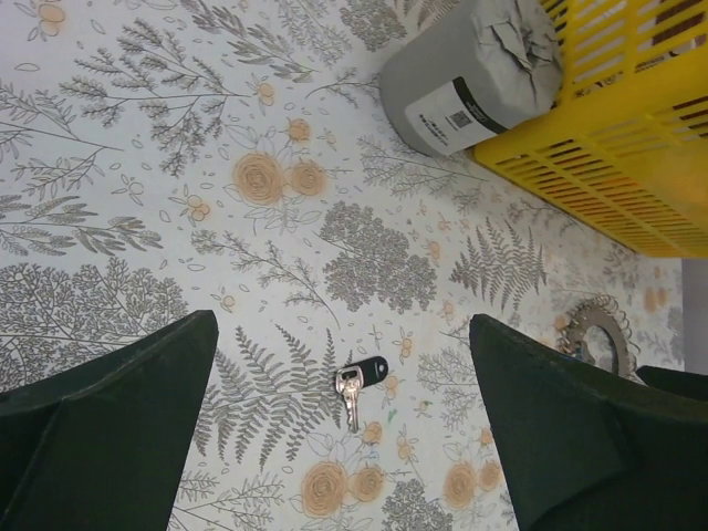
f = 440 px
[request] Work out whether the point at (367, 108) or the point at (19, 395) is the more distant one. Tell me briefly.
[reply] the point at (367, 108)
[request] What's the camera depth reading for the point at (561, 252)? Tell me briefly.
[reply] 524 mm, roughly.
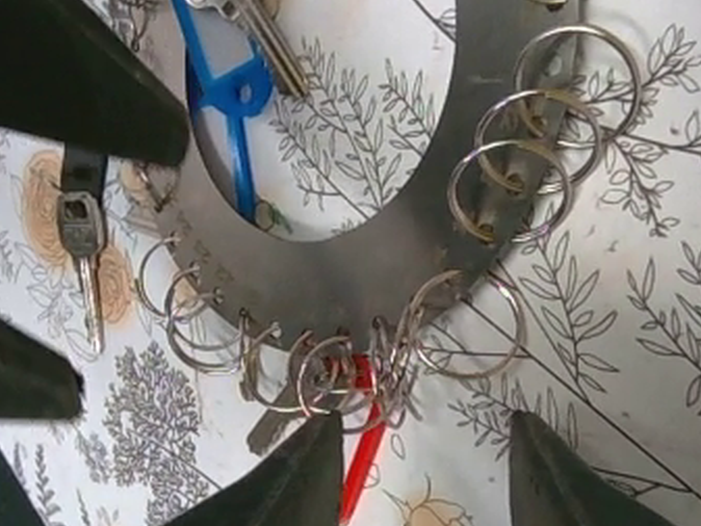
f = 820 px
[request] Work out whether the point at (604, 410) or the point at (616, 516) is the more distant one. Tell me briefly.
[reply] the point at (604, 410)
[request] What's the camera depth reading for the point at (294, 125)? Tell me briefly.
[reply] 205 mm, roughly.
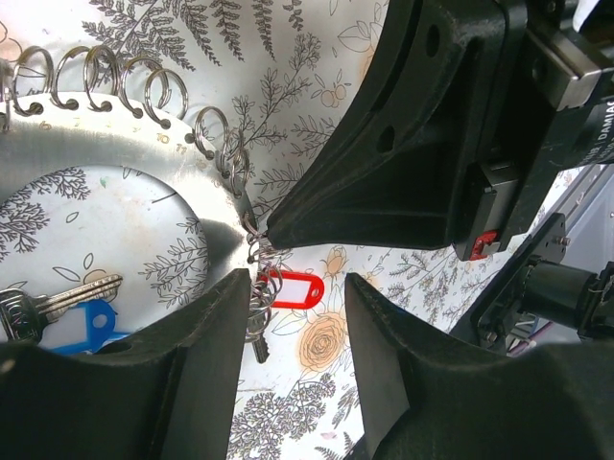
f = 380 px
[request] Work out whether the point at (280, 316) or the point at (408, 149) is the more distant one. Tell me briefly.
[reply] the point at (280, 316)
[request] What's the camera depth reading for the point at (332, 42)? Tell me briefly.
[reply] 207 mm, roughly.
